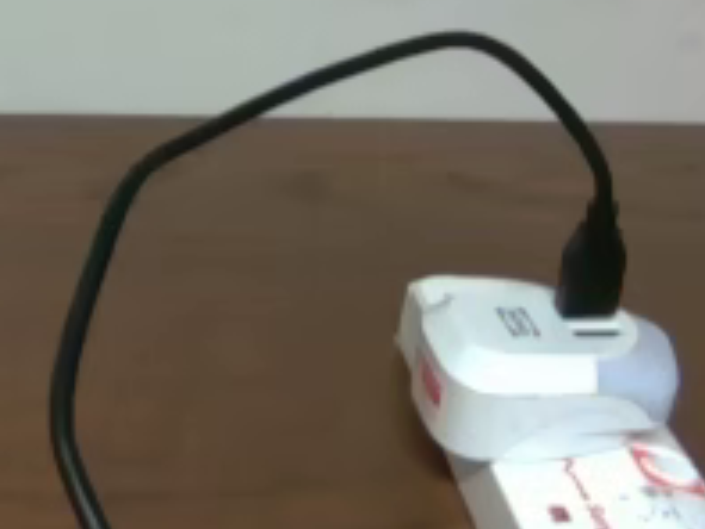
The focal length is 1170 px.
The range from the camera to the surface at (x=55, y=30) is 59 cm.
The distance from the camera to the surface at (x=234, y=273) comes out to 48 cm.
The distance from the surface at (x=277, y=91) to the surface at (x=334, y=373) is 24 cm.
